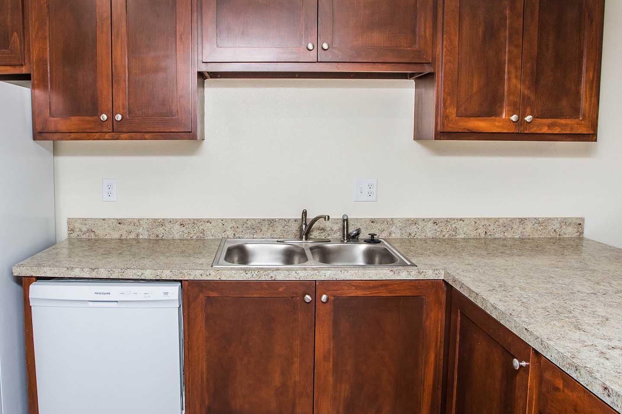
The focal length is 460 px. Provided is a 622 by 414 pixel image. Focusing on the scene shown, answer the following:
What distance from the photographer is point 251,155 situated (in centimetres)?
228

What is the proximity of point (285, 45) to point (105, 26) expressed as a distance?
0.77 metres

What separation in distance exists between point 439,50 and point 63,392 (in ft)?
6.87

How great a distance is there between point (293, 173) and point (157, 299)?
0.95 m

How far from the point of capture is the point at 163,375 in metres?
1.76

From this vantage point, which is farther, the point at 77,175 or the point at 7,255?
the point at 77,175

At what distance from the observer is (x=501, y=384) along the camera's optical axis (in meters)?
1.46

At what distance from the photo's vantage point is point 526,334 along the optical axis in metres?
1.28

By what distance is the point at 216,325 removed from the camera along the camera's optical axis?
1776 mm

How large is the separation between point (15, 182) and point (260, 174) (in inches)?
43.6

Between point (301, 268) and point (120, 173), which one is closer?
point (301, 268)

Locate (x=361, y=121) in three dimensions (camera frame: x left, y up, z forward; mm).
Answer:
(-238, 430, 2318)

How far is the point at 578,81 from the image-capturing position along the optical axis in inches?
83.9

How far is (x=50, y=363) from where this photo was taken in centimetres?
171

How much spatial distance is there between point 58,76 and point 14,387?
1.32 m

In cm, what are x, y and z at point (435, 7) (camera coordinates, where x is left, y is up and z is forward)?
(-51, 84, 199)

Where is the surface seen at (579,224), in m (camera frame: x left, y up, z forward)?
(-1.33, -0.08, 2.52)

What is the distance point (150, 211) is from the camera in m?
2.25

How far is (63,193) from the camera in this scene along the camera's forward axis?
2187 mm

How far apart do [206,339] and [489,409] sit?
996mm
